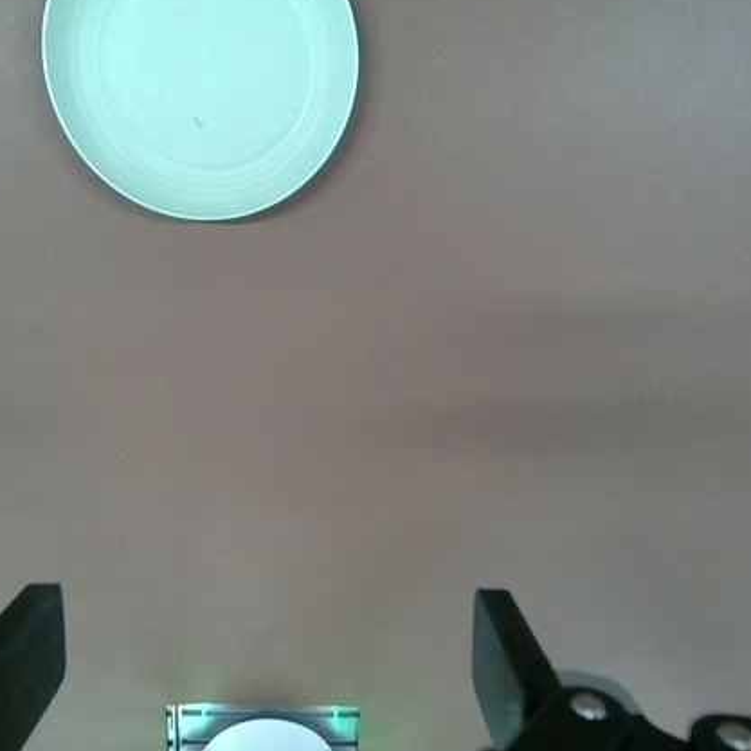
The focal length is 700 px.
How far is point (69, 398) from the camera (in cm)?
60.0
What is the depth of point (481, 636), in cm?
14.0
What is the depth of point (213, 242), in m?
0.56
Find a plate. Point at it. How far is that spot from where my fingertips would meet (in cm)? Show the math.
Where the fingertips would meet: pixel (275, 604), depth: about 16.4 cm
Plate: pixel (199, 33), depth: about 51.3 cm
Forward = object depth - fingertip depth = 51.3 - 16.4 = 34.9 cm
Right of the fingertips: about -8.0 cm
Down from the fingertips: about -29.4 cm
Distance = sqrt(forward^2 + right^2 + down^2) = sqrt(34.9^2 + (-8.0)^2 + (-29.4)^2) = 46.3 cm
